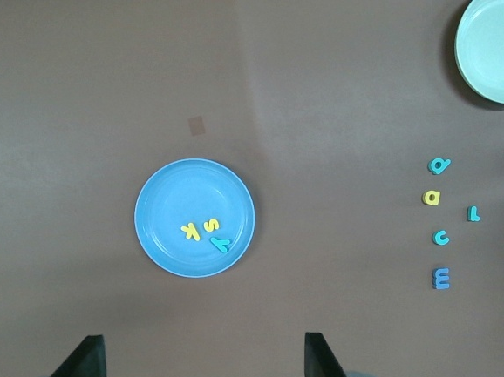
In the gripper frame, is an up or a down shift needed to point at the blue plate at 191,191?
up
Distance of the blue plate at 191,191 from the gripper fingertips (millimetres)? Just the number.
419
